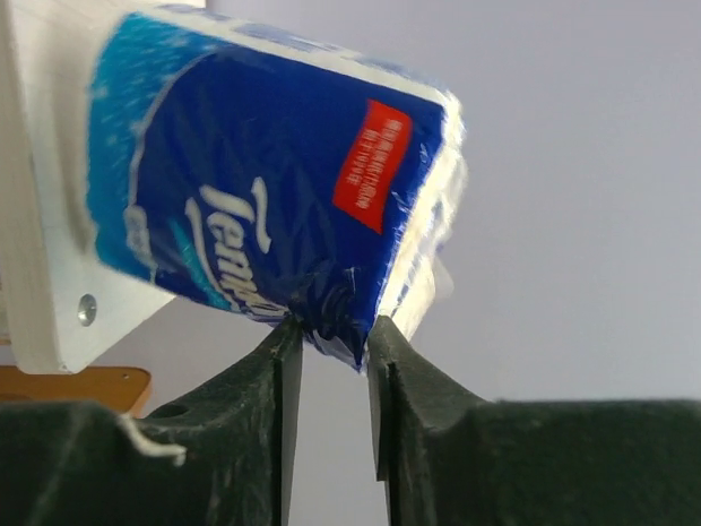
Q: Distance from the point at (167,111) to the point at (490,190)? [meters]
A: ~0.271 m
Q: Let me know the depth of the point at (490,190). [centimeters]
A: ~33.9 cm
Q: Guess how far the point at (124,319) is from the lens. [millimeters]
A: ~187 mm
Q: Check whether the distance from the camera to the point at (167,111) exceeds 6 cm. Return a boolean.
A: true
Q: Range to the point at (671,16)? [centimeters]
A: ~30.9 cm
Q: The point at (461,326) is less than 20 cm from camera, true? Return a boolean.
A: false
